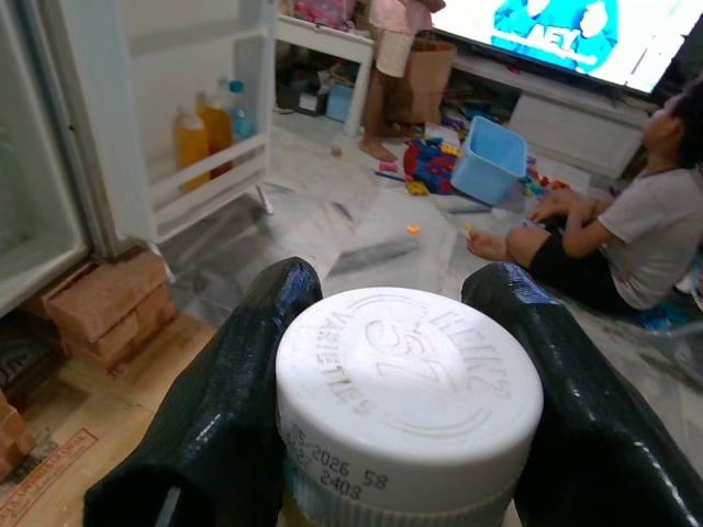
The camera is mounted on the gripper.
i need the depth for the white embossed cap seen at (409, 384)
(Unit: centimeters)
I'd say 6.1 centimeters.
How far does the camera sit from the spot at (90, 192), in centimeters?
That's 76.2 centimeters.
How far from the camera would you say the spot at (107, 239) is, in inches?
Approximately 33.0 inches.
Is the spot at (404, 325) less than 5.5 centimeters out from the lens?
no
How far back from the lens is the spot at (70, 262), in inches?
About 32.2 inches.
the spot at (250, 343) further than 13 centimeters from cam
no
